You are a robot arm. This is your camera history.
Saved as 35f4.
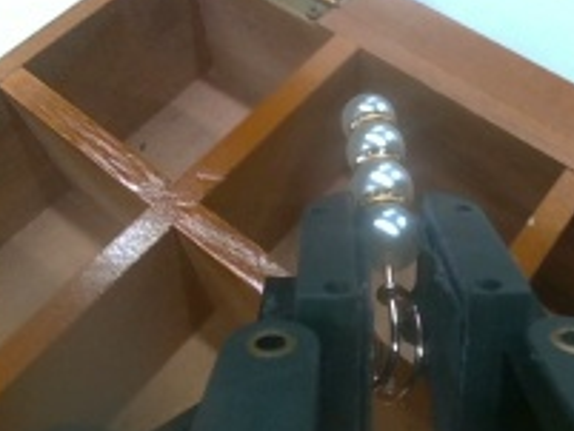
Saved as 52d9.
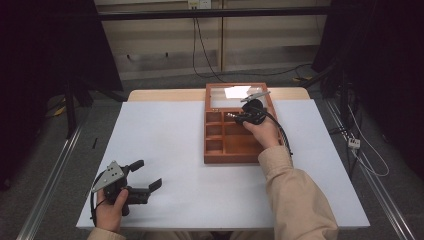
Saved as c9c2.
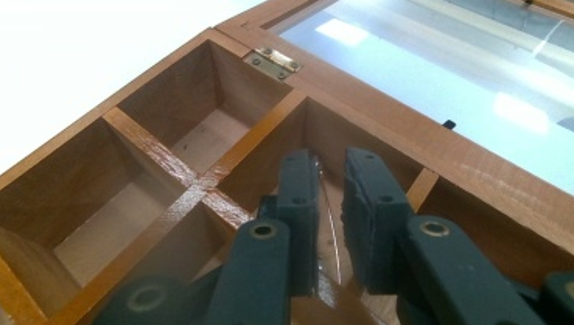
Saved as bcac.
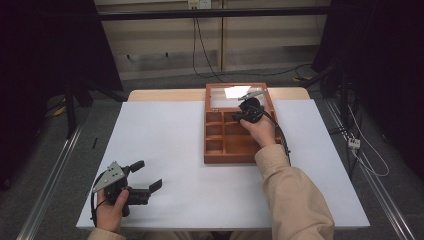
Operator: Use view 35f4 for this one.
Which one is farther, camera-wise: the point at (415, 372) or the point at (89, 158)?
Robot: point at (89, 158)
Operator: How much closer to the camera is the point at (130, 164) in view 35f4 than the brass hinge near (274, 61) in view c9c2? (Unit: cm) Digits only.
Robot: 2.1
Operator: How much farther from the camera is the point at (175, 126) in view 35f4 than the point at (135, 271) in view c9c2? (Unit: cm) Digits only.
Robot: 8.9
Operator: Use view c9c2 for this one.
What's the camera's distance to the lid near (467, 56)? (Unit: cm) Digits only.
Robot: 22.3
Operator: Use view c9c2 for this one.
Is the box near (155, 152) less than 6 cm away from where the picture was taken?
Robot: no
